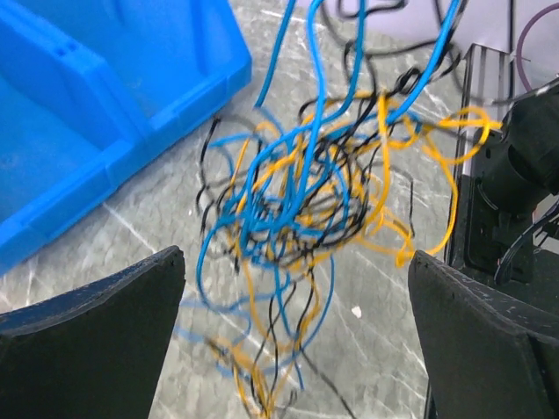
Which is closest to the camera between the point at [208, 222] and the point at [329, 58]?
point at [208, 222]
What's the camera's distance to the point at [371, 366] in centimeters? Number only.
31.0
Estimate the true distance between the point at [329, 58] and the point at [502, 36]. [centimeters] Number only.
27.5
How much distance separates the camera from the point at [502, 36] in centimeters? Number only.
54.3
